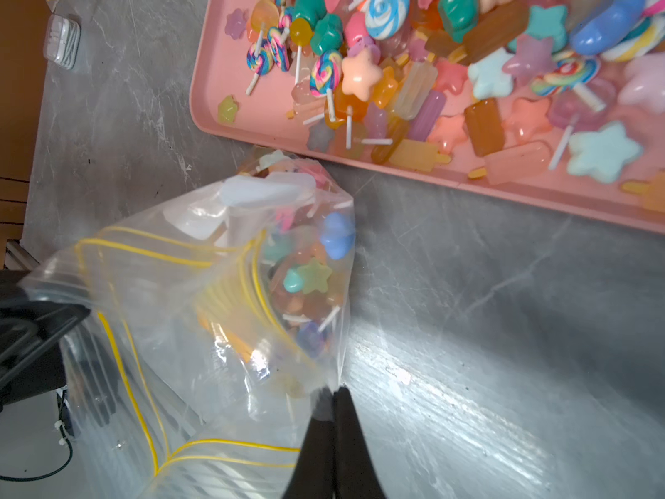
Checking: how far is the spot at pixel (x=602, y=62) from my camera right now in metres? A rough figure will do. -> 0.12
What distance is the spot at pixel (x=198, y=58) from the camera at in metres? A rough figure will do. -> 0.24
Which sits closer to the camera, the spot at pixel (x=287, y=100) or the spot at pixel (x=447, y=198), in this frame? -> spot at pixel (x=447, y=198)
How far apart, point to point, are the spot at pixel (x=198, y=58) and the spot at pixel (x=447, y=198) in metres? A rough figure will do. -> 0.24
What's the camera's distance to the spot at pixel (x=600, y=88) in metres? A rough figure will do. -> 0.12
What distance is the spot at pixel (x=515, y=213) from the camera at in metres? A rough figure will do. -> 0.14
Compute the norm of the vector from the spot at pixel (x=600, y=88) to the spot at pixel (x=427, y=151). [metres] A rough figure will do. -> 0.07
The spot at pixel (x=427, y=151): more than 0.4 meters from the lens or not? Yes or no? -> No
